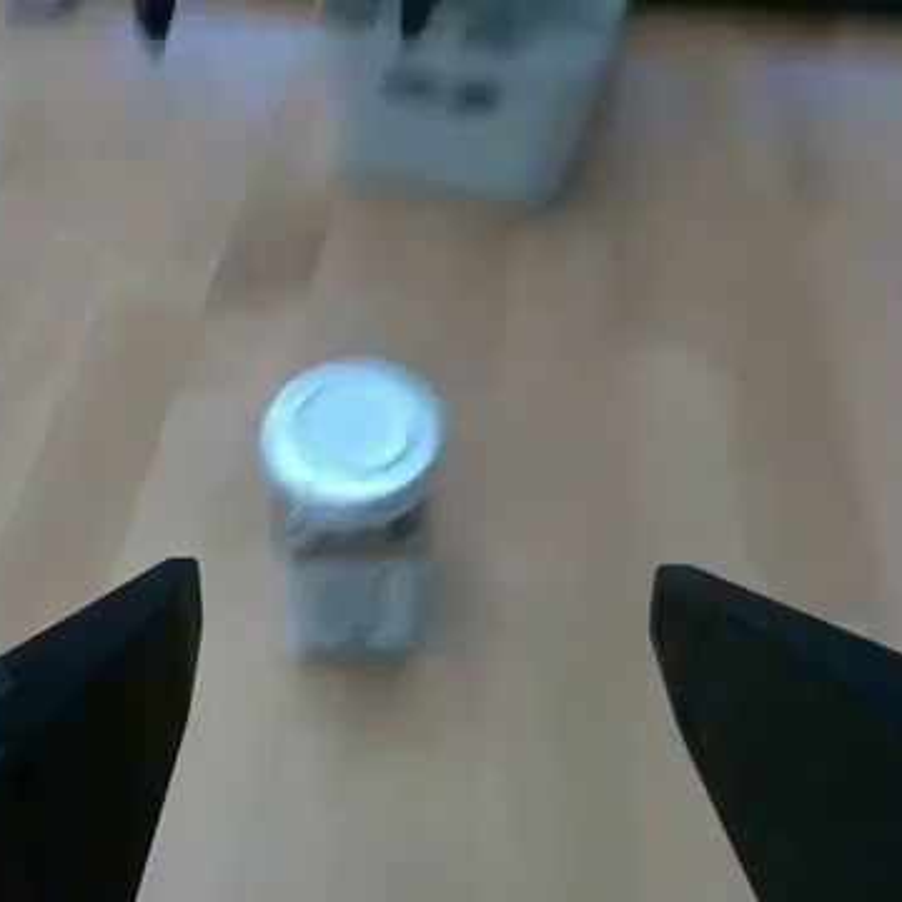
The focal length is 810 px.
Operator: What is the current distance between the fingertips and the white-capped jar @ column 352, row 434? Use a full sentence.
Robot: The white-capped jar @ column 352, row 434 sits 9.8 cm from the gripper's fingertips.
